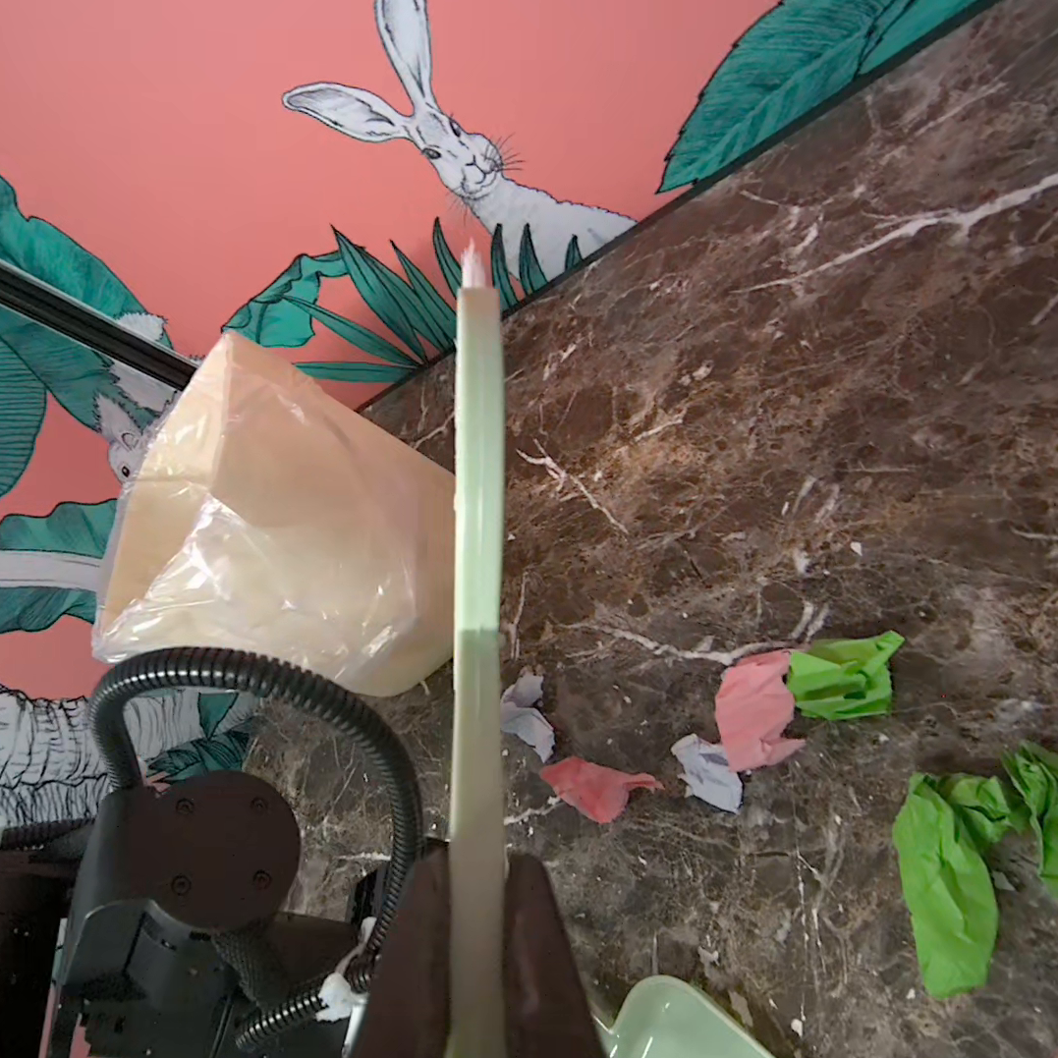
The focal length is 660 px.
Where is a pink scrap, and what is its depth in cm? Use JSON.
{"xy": [754, 707], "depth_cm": 36.4}
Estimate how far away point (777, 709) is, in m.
0.359
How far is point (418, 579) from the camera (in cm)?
51.1
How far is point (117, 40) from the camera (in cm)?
56.7
